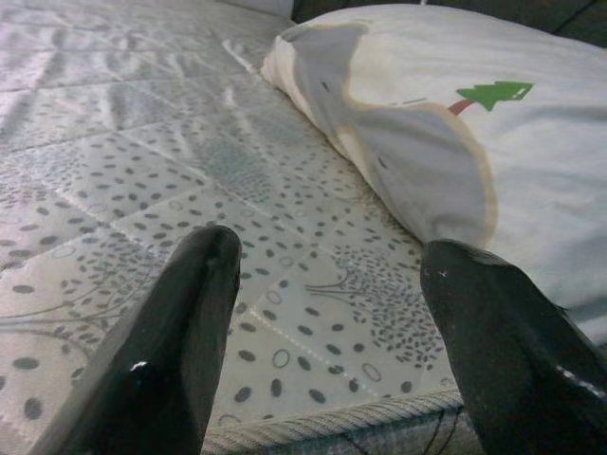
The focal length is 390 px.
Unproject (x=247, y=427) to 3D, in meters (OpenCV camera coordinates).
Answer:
(-0.026, 0.084, 0.160)

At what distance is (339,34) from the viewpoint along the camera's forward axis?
46.3 centimetres

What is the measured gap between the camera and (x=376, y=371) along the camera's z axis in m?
0.210

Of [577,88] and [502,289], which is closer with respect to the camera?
[502,289]

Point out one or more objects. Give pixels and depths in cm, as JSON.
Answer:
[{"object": "pillow", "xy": [456, 142], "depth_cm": 28.2}, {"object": "dotted sheet", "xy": [285, 237], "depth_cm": 28.8}]

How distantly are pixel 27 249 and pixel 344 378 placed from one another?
18.0 cm

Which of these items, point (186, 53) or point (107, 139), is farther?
point (186, 53)

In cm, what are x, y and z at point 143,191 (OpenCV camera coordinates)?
(-12.0, -2.5, 27.8)

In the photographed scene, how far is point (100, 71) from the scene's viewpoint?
17.67 inches

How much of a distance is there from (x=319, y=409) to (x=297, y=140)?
1.134 ft

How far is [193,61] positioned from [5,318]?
534mm

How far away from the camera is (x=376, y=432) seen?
0.186 metres

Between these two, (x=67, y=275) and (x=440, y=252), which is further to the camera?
(x=67, y=275)

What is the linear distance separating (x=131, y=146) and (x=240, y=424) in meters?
0.255

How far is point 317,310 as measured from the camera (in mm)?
234

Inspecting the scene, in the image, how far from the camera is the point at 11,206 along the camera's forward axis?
0.745 feet

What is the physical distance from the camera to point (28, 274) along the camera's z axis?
0.627ft

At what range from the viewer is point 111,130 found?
1.120 feet
